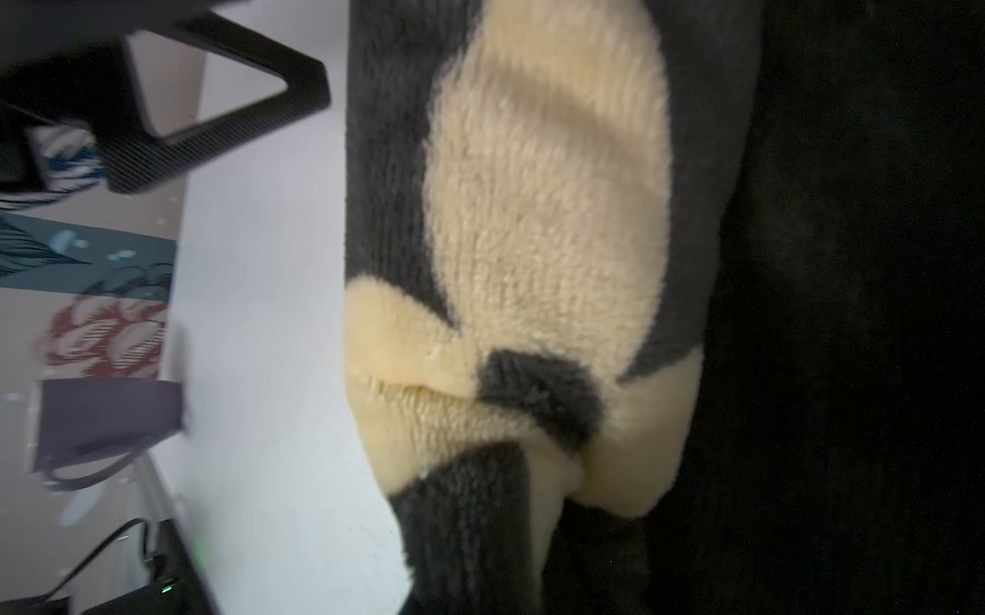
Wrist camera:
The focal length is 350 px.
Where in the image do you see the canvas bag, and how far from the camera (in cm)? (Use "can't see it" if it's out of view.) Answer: can't see it
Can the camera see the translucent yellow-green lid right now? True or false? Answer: False
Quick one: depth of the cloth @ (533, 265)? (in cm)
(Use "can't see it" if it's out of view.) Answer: 5.9
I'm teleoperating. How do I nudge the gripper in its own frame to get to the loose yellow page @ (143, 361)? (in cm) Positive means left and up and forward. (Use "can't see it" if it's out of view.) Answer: can't see it
